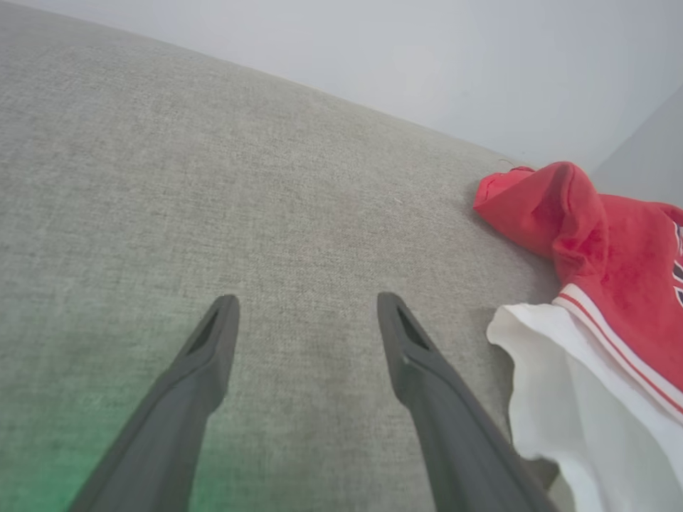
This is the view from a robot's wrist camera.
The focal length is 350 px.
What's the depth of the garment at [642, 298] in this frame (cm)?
Approx. 20.0 cm.

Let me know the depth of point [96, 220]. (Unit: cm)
Approx. 12.3 cm.

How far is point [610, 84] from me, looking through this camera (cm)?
Approx. 54.9 cm.

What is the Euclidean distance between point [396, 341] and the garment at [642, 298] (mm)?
Approx. 192 mm.

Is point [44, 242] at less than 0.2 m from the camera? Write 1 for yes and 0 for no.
1

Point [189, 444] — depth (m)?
Approx. 0.066 m.

